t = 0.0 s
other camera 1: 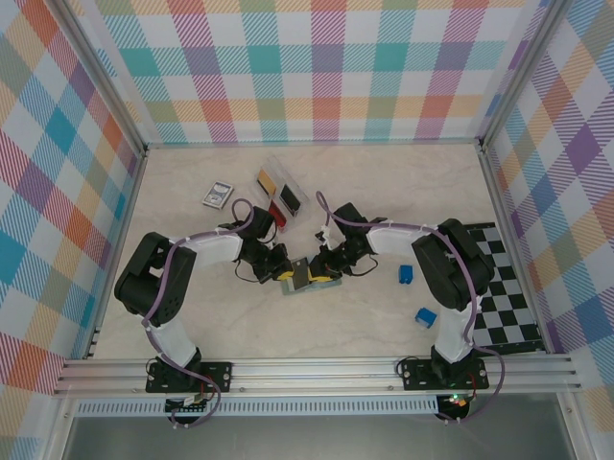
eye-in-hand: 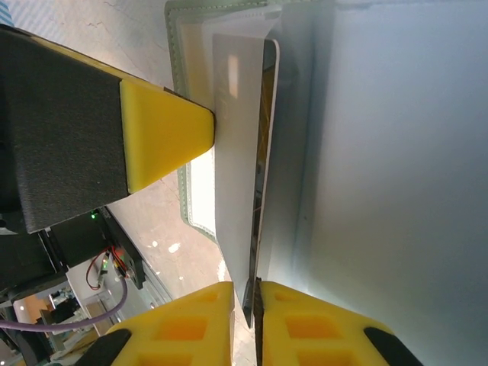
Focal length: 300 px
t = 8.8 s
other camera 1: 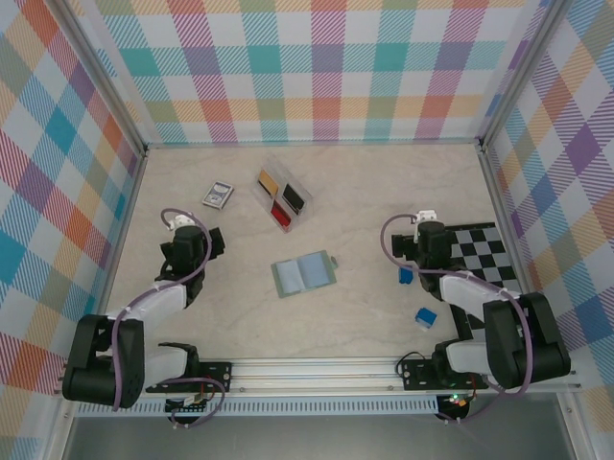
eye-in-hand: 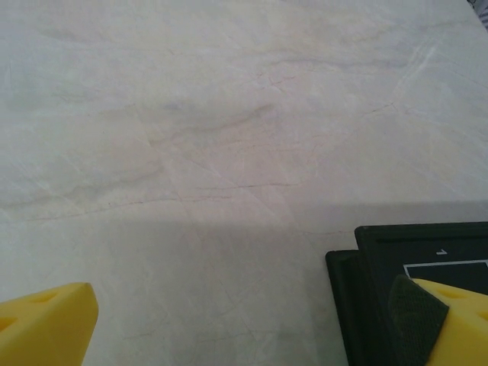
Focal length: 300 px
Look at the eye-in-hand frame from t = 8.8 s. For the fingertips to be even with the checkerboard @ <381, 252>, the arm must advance 5 cm.
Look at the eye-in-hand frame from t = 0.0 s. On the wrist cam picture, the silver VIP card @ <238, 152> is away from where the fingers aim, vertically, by 4 cm up.
